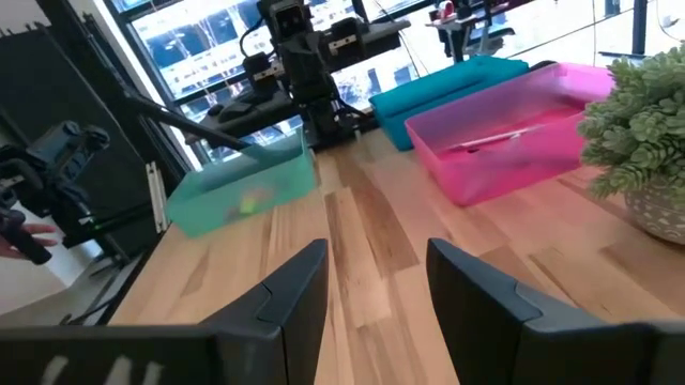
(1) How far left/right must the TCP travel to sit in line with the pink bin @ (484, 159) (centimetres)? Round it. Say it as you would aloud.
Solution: Right thirteen centimetres
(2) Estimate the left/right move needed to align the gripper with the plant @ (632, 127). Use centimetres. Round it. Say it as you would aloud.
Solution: Right eighteen centimetres
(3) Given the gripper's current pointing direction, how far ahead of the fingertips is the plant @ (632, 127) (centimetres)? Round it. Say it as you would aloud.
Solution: Fourteen centimetres
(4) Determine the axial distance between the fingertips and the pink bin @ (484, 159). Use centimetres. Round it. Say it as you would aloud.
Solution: Twenty-six centimetres
